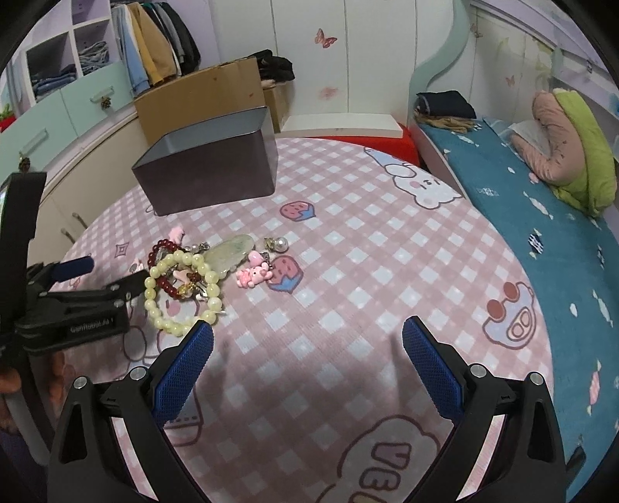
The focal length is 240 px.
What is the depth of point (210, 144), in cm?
17.9
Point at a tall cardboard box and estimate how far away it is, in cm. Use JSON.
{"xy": [228, 88], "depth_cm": 61.3}
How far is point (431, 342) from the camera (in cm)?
8.3
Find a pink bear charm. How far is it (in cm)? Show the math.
Pixel: (250, 276)
Edges: (236, 282), (270, 270)
Apparent span = sqrt((270 - 236)^2 + (282 - 270)^2) = 36 px
True span ≈ 2.5 cm
Distance = focal length * true span / apparent span = 240 * 2.5 / 36 = 16.7 cm
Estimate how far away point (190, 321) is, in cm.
14.8
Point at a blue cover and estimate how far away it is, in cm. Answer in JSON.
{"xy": [486, 173], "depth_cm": 70.9}
